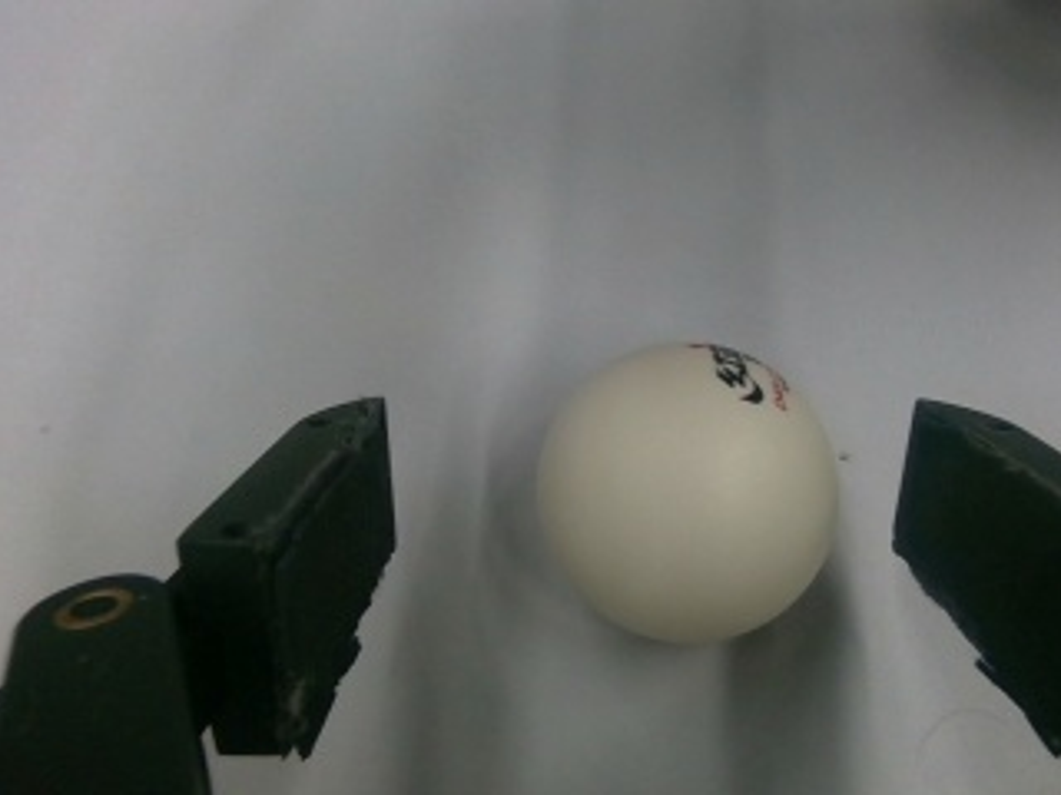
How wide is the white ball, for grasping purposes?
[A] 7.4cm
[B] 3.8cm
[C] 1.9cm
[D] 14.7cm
[B] 3.8cm
